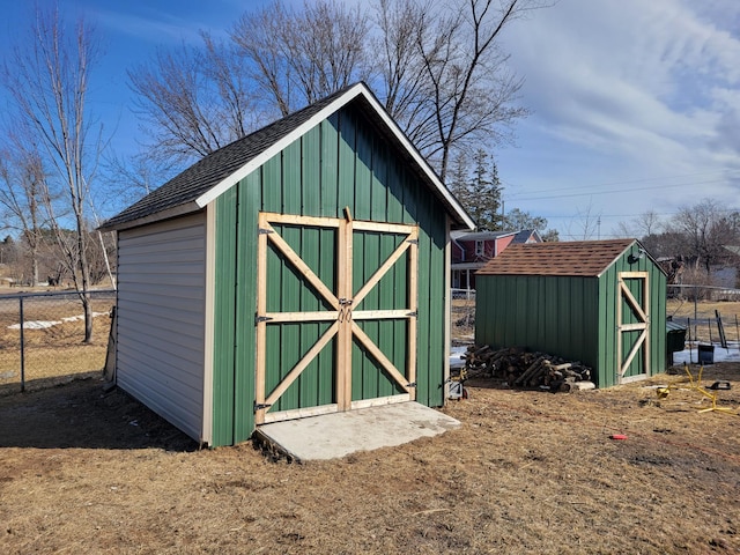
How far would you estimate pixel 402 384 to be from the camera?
23.6 feet

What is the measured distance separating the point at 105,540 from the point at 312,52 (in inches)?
878

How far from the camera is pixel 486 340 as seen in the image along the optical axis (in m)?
12.0

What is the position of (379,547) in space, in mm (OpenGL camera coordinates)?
(68, -1878, -3568)

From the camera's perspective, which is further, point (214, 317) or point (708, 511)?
point (214, 317)

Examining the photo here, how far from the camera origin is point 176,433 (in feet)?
20.2

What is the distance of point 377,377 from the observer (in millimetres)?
6984

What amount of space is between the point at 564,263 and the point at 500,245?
3010cm

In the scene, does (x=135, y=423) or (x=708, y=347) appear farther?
(x=708, y=347)

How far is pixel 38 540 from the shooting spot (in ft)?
11.8

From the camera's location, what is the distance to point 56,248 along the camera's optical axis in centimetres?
2244

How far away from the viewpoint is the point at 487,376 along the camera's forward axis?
1093cm

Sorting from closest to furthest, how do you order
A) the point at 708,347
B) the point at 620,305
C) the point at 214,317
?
the point at 214,317
the point at 620,305
the point at 708,347

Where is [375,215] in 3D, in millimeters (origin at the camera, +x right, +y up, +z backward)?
(70, 833, -6906)

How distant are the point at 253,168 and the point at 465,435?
4.05 metres

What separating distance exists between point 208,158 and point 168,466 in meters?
5.71

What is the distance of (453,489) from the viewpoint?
4625mm

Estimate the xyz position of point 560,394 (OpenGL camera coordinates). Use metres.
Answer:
(3.44, -2.12, -9.28)

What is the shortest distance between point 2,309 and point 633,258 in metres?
22.6

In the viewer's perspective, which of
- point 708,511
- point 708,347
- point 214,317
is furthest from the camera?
point 708,347

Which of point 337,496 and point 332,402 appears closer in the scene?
point 337,496

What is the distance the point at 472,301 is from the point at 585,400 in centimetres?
1855

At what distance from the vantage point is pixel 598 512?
13.7 ft
